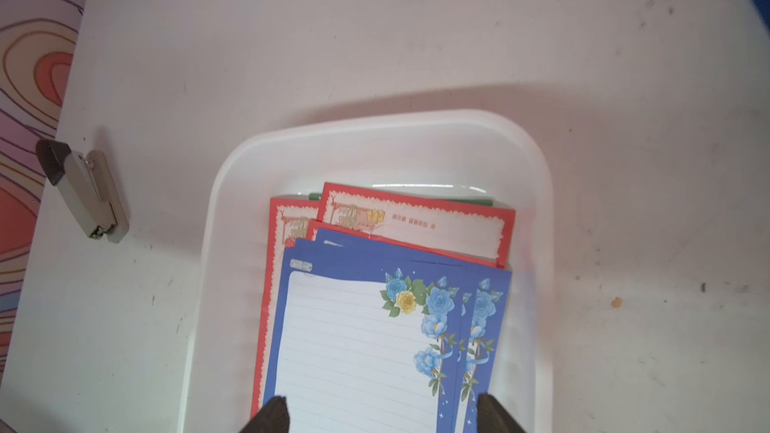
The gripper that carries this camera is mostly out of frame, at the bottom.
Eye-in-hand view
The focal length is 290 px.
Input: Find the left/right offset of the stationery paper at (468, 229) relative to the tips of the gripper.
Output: My estimate is 2.6 inches right.
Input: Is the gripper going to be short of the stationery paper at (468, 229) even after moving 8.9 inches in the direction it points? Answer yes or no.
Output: no
